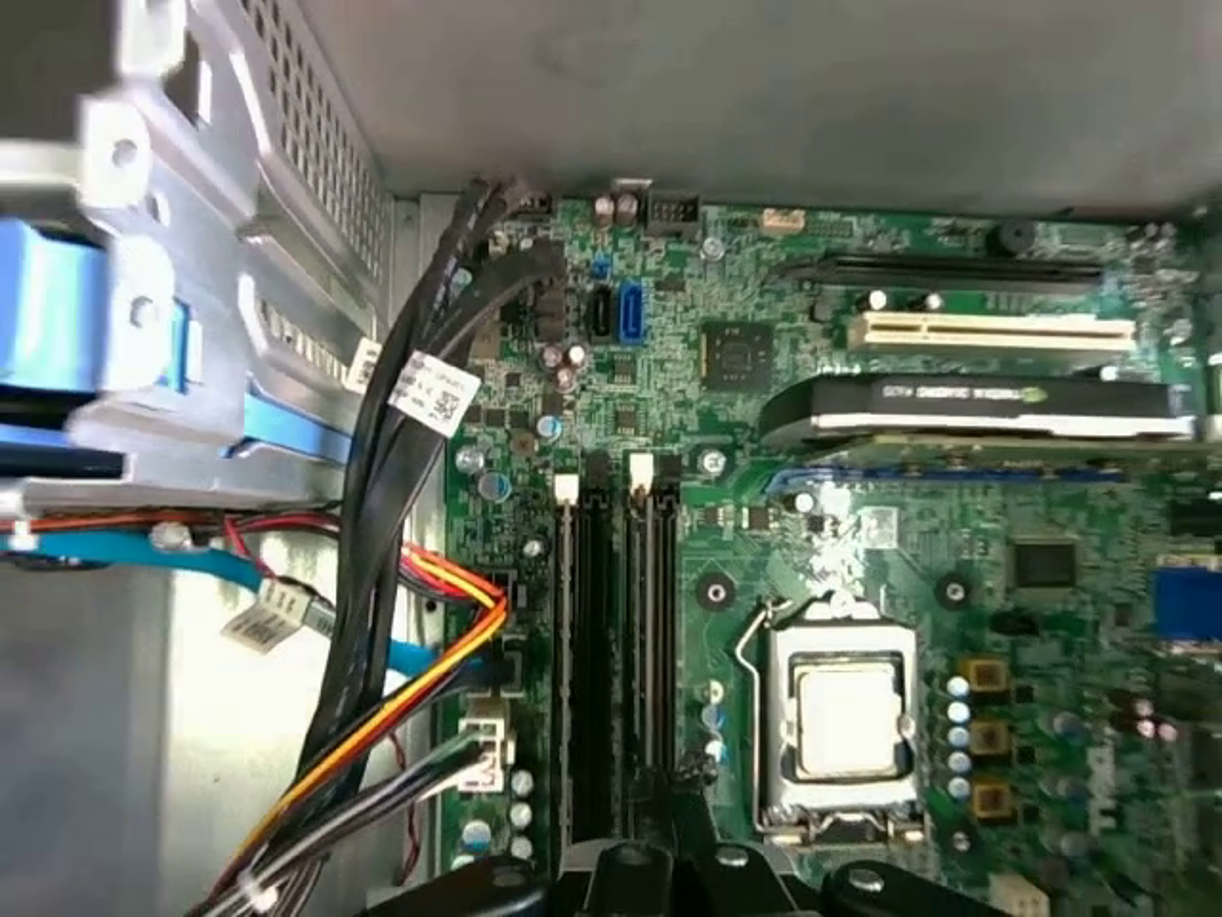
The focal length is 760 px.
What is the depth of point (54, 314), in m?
0.077
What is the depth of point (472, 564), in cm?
22.1
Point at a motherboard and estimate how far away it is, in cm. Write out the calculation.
Location: (837, 497)
Edges: (819, 878), (865, 213)
Size in the image = √((865 - 819)² + (878 - 213)²) = 667 px
Real size ≈ 20.4 cm
Distance = focal length × real size / size in the image = 760 × 20.4 / 667 = 23.2 cm
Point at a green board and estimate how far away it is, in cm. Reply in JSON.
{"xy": [884, 535], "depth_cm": 23.2}
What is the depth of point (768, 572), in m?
0.228
